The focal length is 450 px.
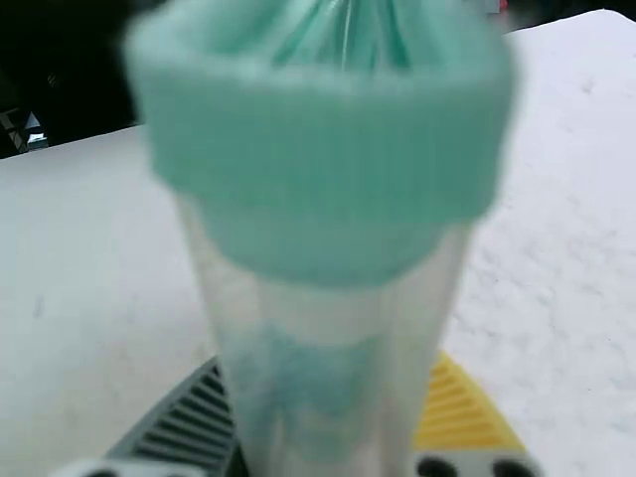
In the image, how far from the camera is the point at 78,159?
40.8cm

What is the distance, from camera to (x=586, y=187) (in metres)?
0.354

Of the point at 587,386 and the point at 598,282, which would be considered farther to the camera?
the point at 598,282

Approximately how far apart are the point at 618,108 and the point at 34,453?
536 mm

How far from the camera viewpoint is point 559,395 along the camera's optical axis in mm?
236

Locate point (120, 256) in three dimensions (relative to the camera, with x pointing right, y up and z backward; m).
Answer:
(-0.141, -0.013, -0.320)

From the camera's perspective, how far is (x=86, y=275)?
308mm

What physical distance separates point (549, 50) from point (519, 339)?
422mm

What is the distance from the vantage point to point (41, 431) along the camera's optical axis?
232mm

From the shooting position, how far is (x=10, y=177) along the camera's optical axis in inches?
15.44

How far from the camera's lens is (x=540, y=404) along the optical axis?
23.3cm

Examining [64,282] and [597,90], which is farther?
[597,90]

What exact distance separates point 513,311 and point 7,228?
0.368 meters

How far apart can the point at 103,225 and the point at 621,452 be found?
1.164 feet

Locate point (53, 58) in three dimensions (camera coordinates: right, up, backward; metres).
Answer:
(-0.294, 0.200, -0.497)

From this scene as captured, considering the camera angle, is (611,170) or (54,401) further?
(611,170)

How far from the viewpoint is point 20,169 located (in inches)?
15.77
